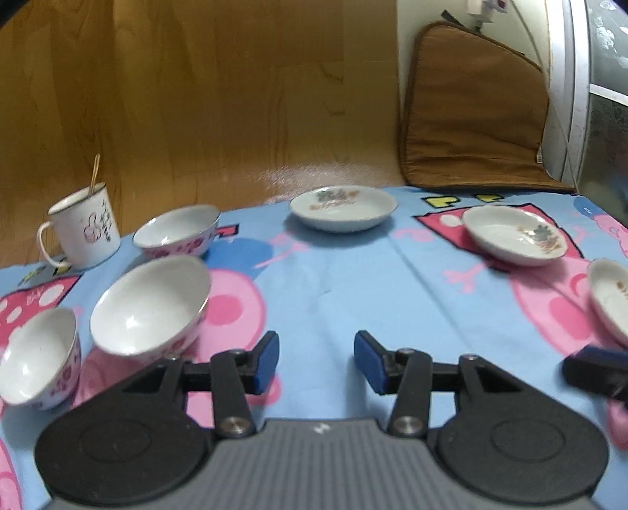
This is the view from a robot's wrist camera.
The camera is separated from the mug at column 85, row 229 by 26.0 centimetres.
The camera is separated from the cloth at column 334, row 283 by 23.0 centimetres.
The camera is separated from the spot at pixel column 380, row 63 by 36.0 centimetres.
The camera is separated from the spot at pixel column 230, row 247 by 28.9 centimetres.
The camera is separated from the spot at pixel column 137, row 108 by 31.2 centimetres.
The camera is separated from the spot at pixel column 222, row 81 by 32.9 centimetres.
